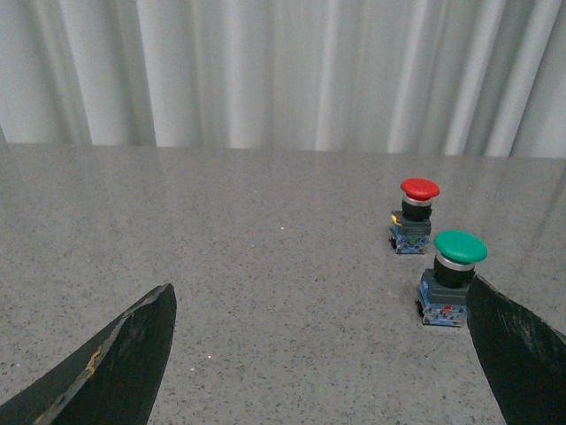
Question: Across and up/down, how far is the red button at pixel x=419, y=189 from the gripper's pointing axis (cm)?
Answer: Right 13 cm and down 8 cm.

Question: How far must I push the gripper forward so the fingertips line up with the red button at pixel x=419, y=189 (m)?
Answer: 0.24 m.

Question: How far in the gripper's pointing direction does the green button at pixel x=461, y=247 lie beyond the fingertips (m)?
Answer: 0.13 m.

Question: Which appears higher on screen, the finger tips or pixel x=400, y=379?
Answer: The finger tips.

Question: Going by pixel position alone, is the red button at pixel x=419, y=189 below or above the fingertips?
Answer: Above.

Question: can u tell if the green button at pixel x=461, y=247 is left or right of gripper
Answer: Right.

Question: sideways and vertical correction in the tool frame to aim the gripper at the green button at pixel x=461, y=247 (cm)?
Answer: Right 12 cm and down 8 cm.

